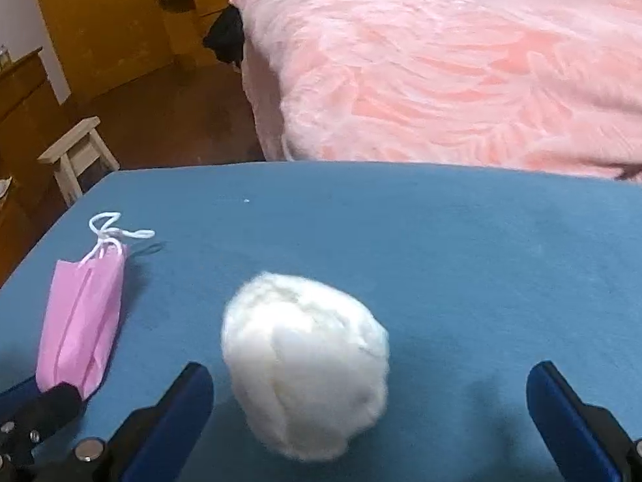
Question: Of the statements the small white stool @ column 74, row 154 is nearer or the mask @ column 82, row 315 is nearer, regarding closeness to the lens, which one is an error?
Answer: The small white stool is nearer

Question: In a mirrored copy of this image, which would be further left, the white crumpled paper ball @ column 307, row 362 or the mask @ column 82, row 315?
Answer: The white crumpled paper ball

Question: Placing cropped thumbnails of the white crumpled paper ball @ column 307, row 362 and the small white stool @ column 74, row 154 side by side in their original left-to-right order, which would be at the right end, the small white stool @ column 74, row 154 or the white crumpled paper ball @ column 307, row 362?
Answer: The white crumpled paper ball

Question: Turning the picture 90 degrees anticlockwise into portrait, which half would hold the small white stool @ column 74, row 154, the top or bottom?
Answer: Bottom

